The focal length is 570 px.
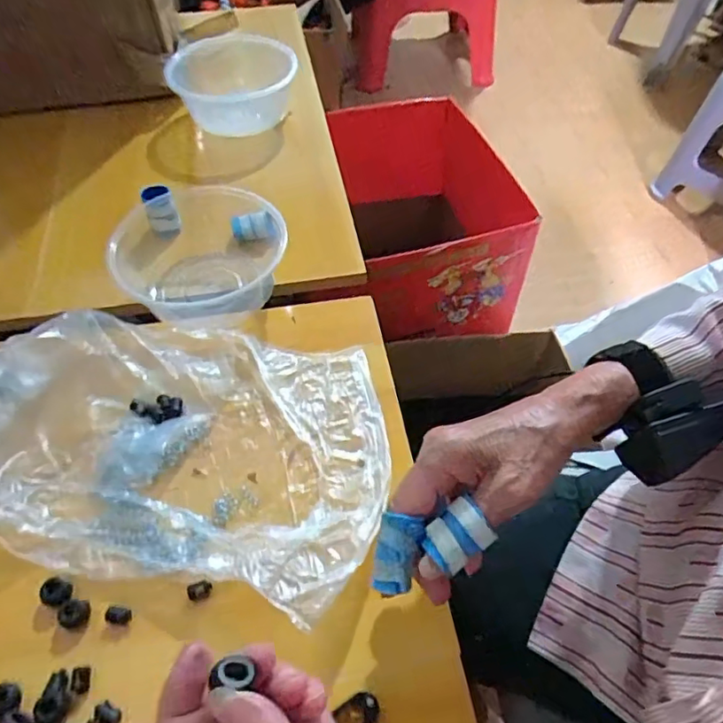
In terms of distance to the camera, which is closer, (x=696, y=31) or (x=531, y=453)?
(x=531, y=453)

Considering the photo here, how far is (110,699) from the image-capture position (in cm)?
32.0

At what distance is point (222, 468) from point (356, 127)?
745 mm

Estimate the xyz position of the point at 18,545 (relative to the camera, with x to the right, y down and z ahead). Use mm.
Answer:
(-221, 119, 368)

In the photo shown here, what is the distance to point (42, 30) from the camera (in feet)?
1.870

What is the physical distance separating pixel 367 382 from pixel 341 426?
0.043m

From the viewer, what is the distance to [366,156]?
40.27 inches

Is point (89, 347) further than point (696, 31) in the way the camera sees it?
No

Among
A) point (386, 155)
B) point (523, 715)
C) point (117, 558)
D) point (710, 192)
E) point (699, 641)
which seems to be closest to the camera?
point (699, 641)

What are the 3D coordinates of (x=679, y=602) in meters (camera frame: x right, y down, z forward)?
(0.179, 0.136, 0.314)

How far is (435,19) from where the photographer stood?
69.59 inches

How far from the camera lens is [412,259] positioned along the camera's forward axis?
0.761m

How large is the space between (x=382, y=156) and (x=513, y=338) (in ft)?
1.444

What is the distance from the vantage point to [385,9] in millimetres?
1551

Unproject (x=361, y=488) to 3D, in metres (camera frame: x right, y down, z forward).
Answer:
(0.000, 0.088, 0.393)

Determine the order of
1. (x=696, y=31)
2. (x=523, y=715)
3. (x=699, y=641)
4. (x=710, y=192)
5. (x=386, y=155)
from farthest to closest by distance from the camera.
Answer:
(x=696, y=31) > (x=710, y=192) > (x=386, y=155) > (x=523, y=715) > (x=699, y=641)

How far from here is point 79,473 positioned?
396 millimetres

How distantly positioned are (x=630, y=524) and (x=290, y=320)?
0.313 meters

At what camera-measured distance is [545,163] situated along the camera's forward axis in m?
1.739

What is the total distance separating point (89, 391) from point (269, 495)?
0.540 ft

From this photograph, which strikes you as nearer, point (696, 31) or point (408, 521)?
point (408, 521)

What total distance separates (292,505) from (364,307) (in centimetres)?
19.4

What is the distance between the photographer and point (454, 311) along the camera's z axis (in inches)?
35.27
